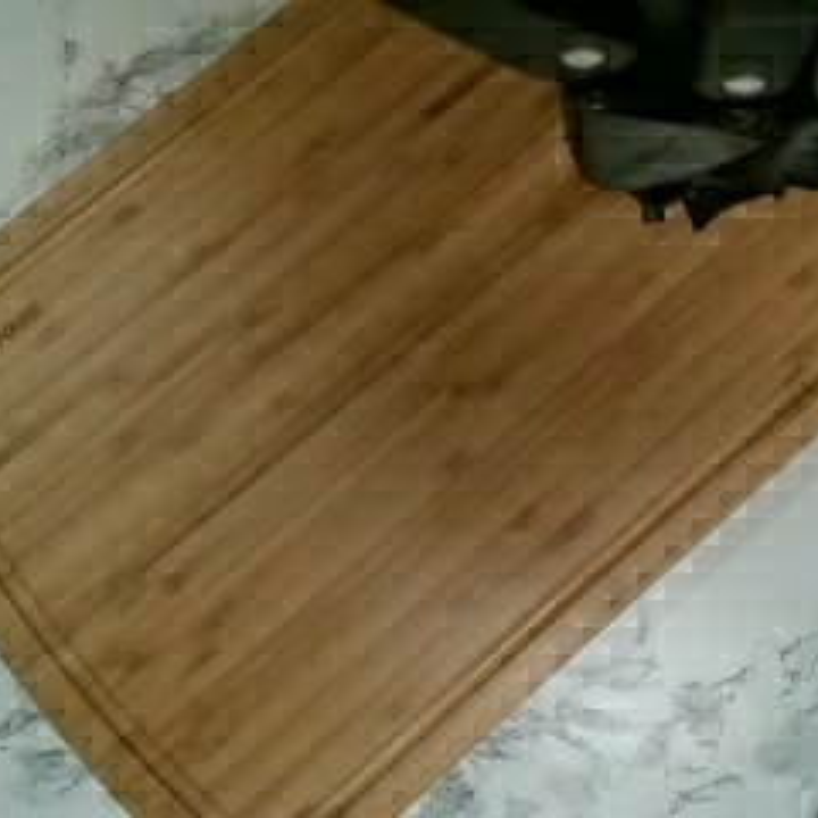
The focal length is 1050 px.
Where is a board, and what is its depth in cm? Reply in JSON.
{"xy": [362, 444], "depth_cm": 43.2}
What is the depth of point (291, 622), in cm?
41.9
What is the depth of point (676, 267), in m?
0.441
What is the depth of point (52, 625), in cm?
42.5
